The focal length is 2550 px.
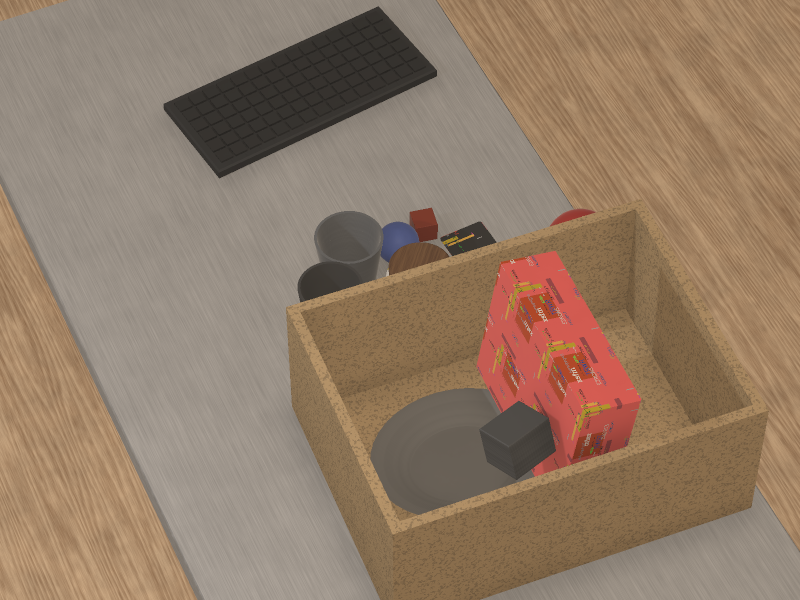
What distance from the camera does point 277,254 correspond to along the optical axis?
9.441ft

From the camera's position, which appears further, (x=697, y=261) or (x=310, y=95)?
(x=697, y=261)

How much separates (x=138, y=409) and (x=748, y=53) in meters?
1.75

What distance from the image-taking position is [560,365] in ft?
8.20

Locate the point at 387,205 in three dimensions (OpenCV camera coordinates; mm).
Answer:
(-14, -108, 2923)

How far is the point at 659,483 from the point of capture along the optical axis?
2.55 meters

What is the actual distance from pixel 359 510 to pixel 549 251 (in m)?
0.35

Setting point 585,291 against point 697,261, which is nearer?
point 585,291

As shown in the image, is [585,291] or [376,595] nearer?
[376,595]

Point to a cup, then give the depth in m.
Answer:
(350,242), 2.829 m

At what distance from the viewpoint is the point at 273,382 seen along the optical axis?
9.066ft

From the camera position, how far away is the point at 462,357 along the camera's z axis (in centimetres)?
277.4

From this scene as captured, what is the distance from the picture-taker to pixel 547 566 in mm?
2589

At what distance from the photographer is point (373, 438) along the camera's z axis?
271.2 centimetres

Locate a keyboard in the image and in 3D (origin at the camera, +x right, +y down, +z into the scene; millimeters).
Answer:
(299, 91), at (-119, -246, 3014)

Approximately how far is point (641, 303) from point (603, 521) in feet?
0.99

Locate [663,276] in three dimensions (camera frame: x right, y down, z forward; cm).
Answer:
(27.6, -2.5, 267.2)

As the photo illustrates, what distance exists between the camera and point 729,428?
2.52 meters

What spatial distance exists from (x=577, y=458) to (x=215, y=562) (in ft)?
1.29
